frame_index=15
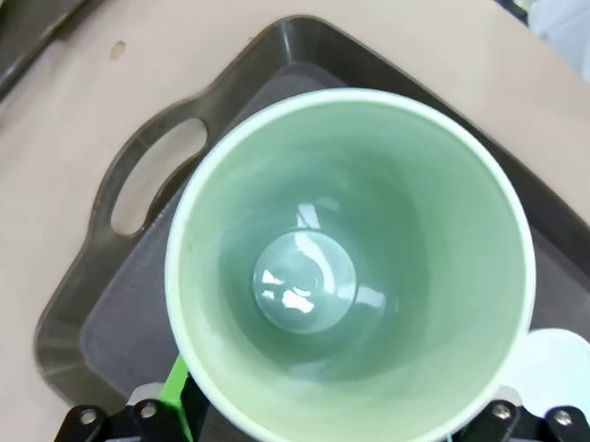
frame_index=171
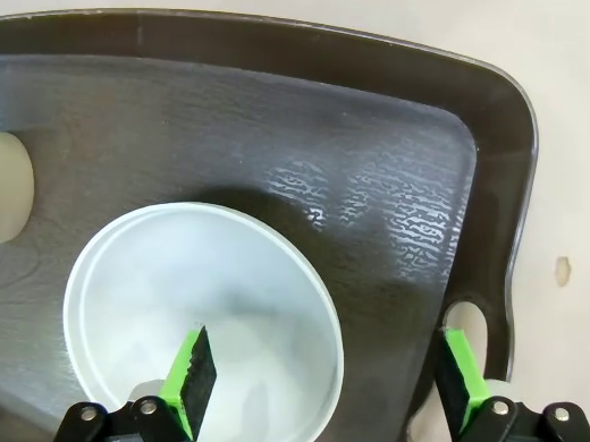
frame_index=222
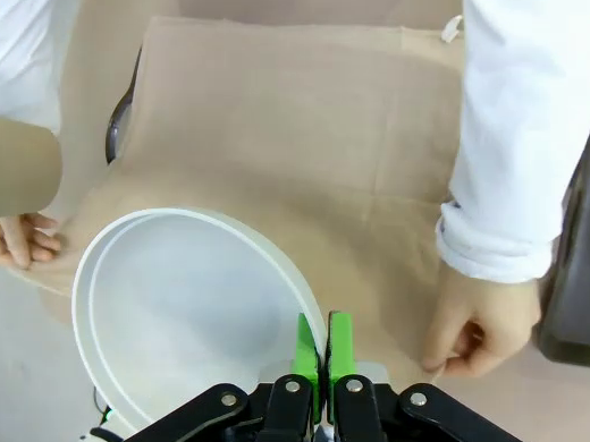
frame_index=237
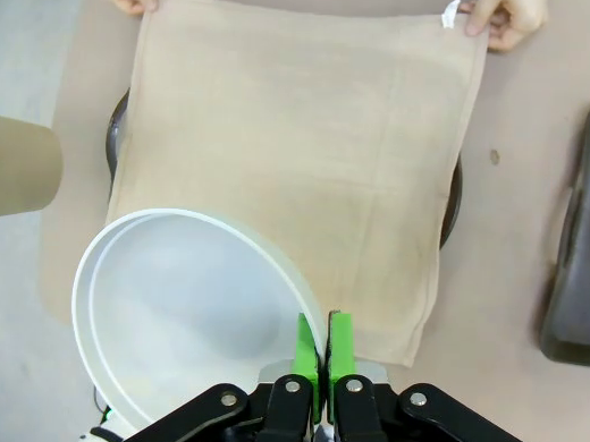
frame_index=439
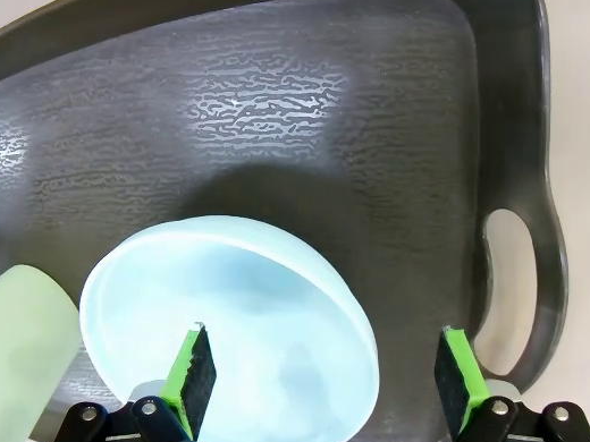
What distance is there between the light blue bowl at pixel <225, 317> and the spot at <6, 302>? 4.6 inches
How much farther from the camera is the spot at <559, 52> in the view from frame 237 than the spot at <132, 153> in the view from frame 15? 5.6 inches
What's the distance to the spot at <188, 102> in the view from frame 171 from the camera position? 7.4 inches
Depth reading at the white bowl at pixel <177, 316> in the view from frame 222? 7.1 inches
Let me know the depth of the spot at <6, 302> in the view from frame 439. 6.8 inches
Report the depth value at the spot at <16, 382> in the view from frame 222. 75.4 inches
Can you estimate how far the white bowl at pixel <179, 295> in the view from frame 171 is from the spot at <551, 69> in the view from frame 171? 8.2 inches
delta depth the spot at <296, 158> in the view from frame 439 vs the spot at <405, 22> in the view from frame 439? 1.1 inches
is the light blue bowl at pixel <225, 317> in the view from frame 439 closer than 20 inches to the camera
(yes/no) Yes
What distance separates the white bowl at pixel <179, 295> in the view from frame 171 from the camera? 6.9 inches
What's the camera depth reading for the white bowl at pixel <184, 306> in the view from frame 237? 7.0 inches
